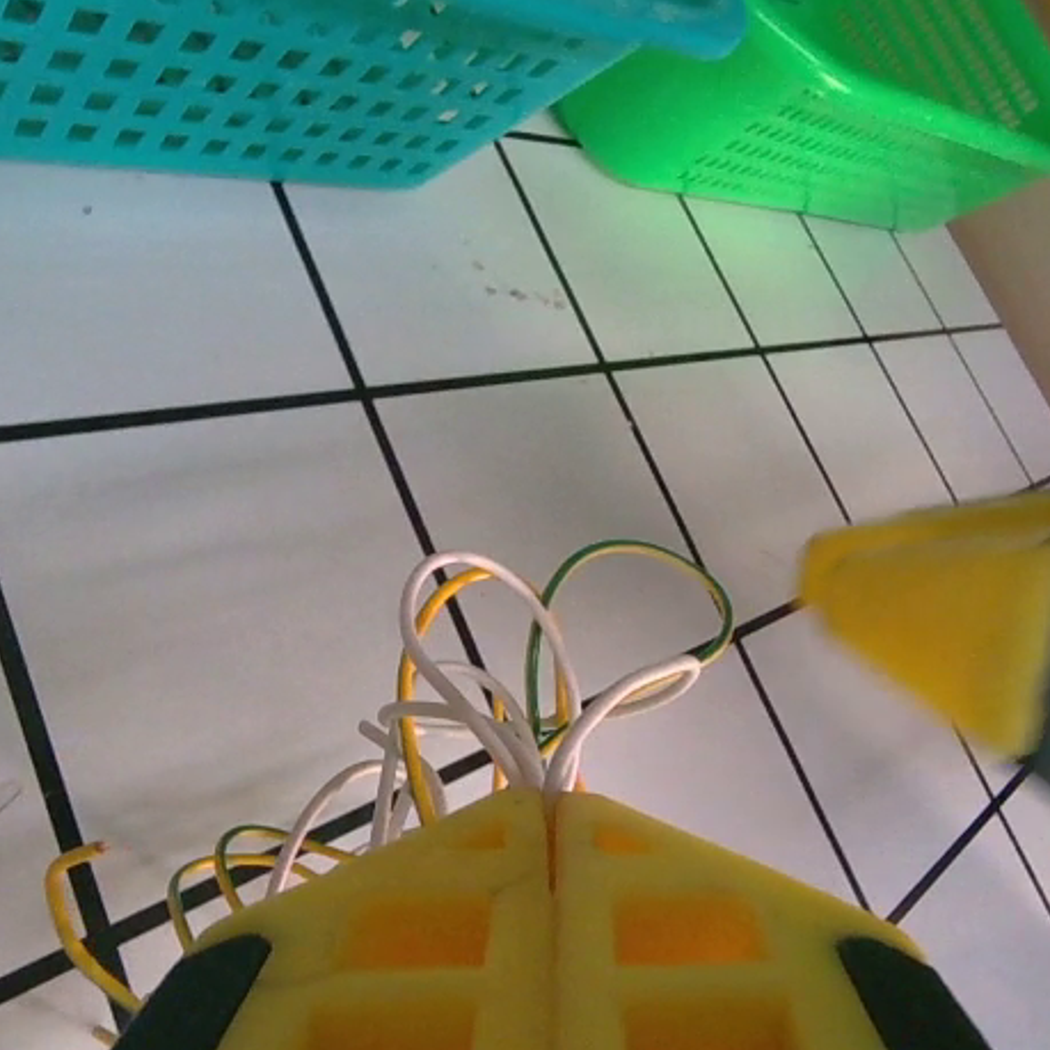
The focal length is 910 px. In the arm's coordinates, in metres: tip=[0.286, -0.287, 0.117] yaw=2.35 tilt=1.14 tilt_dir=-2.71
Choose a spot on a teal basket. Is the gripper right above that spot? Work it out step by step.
Teal basket: at (339, 72)
Spot straight below the gripper: (194, 945)
Error right in the picture ≈ -0.023 m (as if seen from straight overhead; perspective puts the point's pixel right of the landing spot)
Error up in the picture ≈ 0.170 m
Picture right, in the arm's axes = (cos(yaw), sin(yaw)) = (cos(2.35), sin(2.35)) = (-0.703, 0.711)
Picture up, in the arm's axes = (-sin(yaw), cos(yaw)) = (-0.711, -0.703)
Move = error right * picture right + error up * picture up = -0.023 * (-0.703, 0.711) + 0.170 * (-0.711, -0.703) = (-0.105, -0.136) m
New position = tip + move = (0.286, -0.287) + (-0.105, -0.136) = (0.181, -0.423) m
Length of the move = sqrt((-0.105)^2 + (-0.136)^2) = 0.172 m
Lined up (within 0.02 m)? 0.172 >= 0.02, so no
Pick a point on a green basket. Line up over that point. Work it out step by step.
Green basket: at (893, 94)
Spot straight below the gripper: (194, 945)
Error right in the picture ≈ 0.150 m
Error up in the picture ≈ 0.263 m
Picture right, in the arm's axes = (cos(yaw), sin(yaw)) = (cos(2.35), sin(2.35)) = (-0.703, 0.711)
Picture up, in the arm's axes = (-sin(yaw), cos(yaw)) = (-0.711, -0.703)
Move = error right * picture right + error up * picture up = 0.150 * (-0.703, 0.711) + 0.263 * (-0.711, -0.703) = (-0.292, -0.078) m
New position = tip + move = (0.286, -0.287) + (-0.292, -0.078) = (-0.006, -0.365) m
Length of the move = sqrt((-0.292)^2 + (-0.078)^2) = 0.302 m
Lined up before moving (within 0.02 m)? 0.302 >= 0.02, so no
